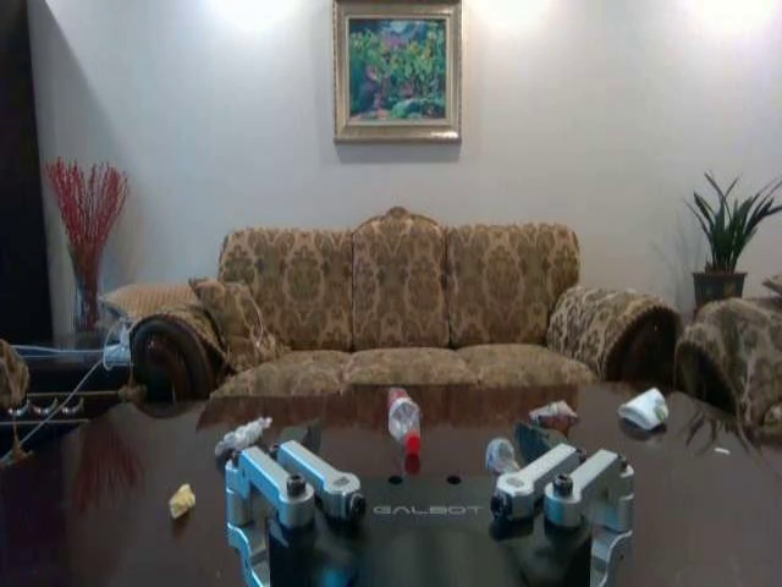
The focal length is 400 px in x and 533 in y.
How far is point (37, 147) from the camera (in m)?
2.382
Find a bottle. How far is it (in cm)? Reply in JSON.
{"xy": [403, 410], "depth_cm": 90.1}
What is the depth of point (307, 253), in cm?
222.0
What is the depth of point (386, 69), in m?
2.465
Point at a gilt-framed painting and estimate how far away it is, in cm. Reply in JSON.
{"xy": [397, 49], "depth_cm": 245.2}
